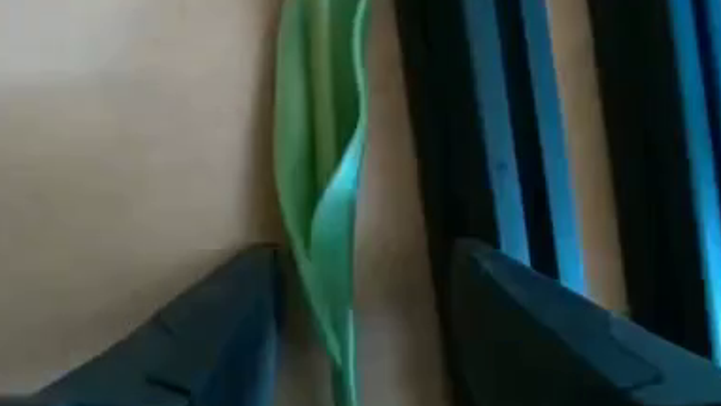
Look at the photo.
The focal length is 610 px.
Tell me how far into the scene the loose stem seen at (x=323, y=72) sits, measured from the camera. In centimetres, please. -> about 9.7 cm
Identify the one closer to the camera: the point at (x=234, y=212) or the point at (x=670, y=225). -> the point at (x=234, y=212)
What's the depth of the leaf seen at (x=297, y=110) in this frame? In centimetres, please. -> about 9.7 cm
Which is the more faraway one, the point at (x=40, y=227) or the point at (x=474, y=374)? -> the point at (x=474, y=374)
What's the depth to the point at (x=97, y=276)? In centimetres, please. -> about 8.8 cm
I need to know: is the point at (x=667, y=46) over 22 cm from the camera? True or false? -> false
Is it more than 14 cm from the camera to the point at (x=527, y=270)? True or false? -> false
